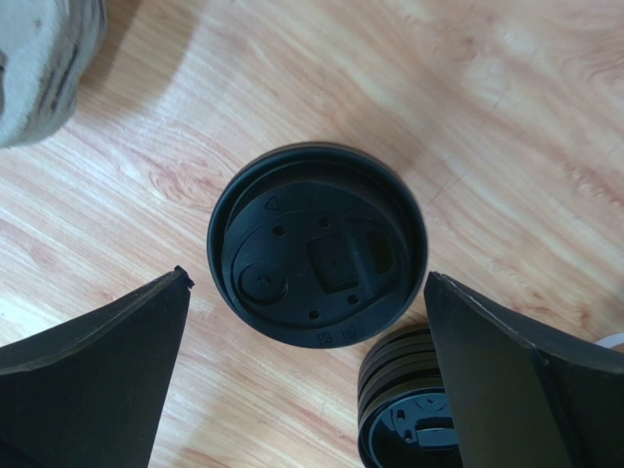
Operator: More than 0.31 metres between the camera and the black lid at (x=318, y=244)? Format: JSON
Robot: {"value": false}
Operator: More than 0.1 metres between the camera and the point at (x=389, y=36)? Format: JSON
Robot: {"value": true}
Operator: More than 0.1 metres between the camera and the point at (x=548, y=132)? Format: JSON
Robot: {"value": true}
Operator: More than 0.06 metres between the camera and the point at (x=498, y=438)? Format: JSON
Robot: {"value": true}
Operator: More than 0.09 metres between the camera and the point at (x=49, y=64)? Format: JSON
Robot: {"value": true}
